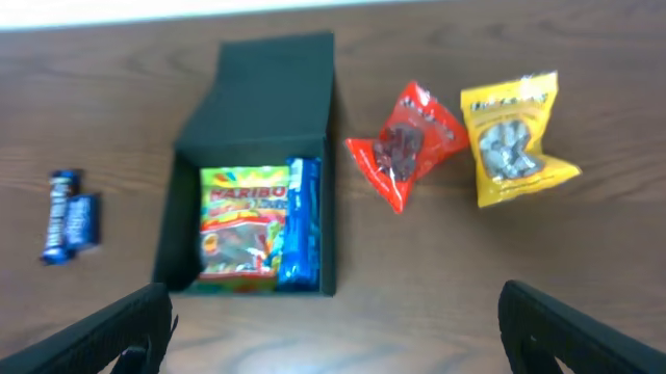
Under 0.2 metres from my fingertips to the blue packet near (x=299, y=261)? no
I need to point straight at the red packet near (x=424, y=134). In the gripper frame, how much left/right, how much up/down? right 11.7 centimetres, down 4.8 centimetres
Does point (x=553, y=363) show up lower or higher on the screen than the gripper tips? lower
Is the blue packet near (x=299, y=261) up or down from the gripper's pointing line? down
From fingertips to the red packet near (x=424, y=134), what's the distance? 36.9 centimetres
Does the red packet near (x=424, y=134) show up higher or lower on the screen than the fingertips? higher
